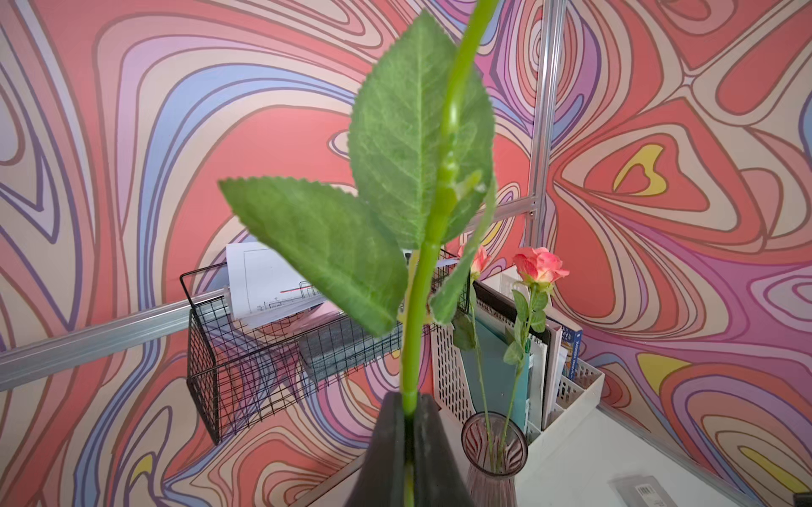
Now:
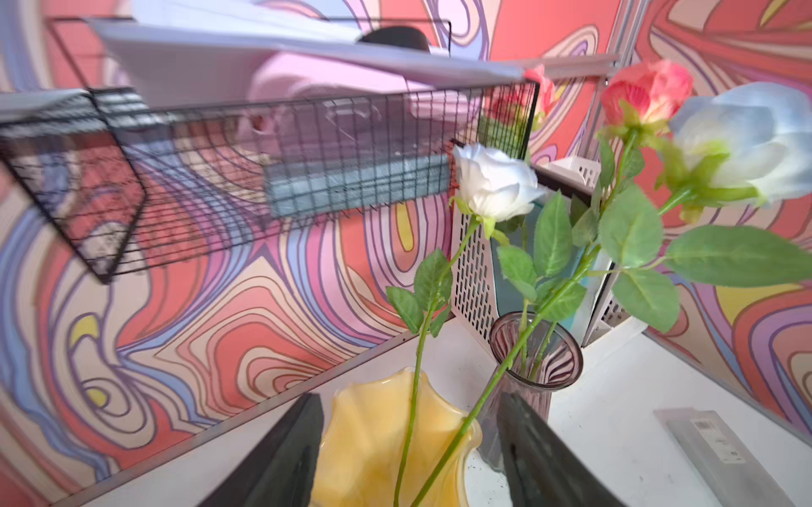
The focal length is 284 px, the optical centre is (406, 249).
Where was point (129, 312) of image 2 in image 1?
[178, 447]
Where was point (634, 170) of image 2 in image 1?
[541, 305]
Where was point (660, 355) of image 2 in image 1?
[611, 427]
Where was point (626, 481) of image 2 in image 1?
out of view
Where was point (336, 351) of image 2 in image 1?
[338, 456]
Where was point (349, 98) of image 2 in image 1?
hidden
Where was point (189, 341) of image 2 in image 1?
[219, 465]
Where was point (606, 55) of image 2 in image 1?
[527, 198]
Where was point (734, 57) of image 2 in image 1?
[605, 206]
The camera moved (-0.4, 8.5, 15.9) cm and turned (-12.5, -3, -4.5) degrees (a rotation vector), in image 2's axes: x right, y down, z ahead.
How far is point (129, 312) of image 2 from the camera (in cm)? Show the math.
Same point in image 1: (178, 447)
Lens distortion: small, but non-square pixels can throw off triangulation
Depth ≈ 35.6 cm
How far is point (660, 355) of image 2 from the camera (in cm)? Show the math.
Same point in image 1: (611, 427)
Lens distortion: small, but non-square pixels can throw off triangulation
Depth ≈ 54.0 cm
